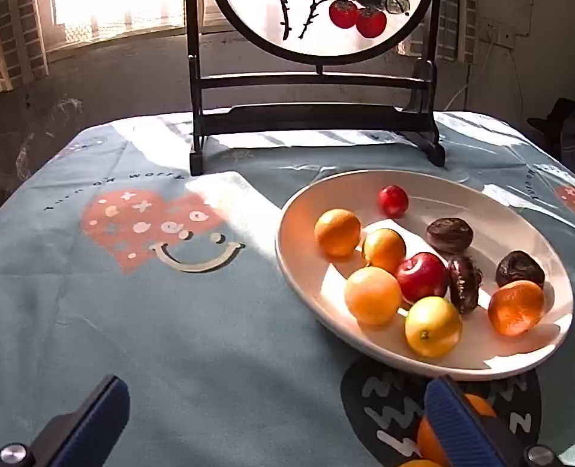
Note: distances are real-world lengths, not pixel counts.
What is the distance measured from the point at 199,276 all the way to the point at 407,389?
0.18 meters

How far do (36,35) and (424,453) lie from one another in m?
1.24

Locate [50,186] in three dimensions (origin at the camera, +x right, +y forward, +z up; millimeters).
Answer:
(-307, 409, 69)

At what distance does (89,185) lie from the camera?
1.344 ft

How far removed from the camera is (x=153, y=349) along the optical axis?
0.736ft

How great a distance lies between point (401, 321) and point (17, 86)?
1.17 metres

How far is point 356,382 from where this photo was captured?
0.21m

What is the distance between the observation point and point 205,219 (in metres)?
0.36

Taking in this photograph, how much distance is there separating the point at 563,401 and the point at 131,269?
356 mm

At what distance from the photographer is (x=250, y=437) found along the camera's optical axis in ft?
0.59

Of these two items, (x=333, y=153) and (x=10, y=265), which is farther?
(x=333, y=153)

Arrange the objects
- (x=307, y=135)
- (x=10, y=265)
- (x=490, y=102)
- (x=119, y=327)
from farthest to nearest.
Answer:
(x=490, y=102) → (x=307, y=135) → (x=10, y=265) → (x=119, y=327)

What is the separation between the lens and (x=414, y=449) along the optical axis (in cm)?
17.4

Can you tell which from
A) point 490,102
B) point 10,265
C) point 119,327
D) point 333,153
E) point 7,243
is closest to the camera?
point 119,327

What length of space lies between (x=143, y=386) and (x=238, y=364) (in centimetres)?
6.3

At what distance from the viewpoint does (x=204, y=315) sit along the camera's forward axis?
25.4cm

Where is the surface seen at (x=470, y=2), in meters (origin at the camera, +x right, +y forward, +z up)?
(0.542, 0.841, 0.706)

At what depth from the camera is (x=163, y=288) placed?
0.27 m

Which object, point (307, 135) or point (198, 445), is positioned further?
point (307, 135)

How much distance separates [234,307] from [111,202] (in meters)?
0.20

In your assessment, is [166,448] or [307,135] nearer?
[166,448]

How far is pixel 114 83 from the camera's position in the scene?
0.98 m

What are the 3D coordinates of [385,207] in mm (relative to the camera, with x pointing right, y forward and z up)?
(97, 358, 27)
